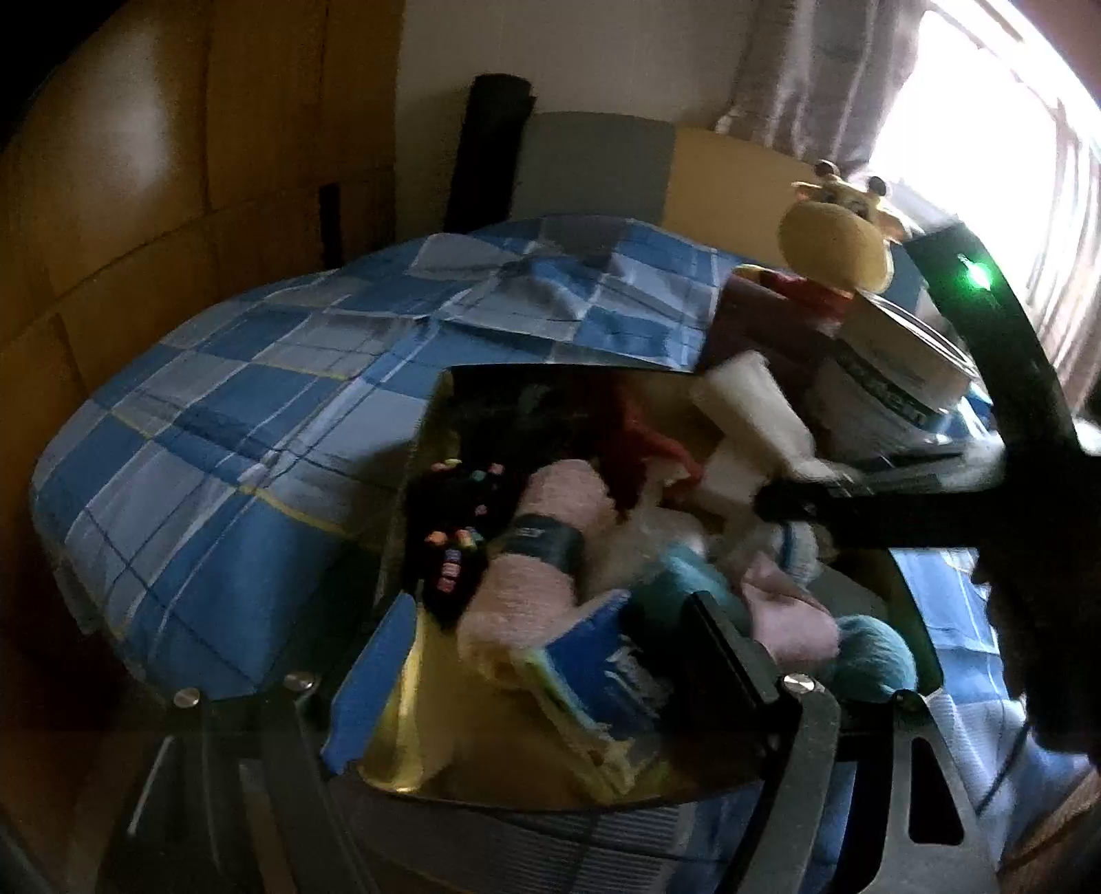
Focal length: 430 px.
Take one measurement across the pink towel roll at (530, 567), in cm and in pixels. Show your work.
Physical size ~ 3.9 cm
Edges: (501, 553), (575, 589)
Size in pixels = sqrt((575 - 501)**2 + (589 - 553)**2) = 82 px
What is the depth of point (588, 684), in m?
0.145
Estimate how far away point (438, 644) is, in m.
0.198
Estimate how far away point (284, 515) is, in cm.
24.8
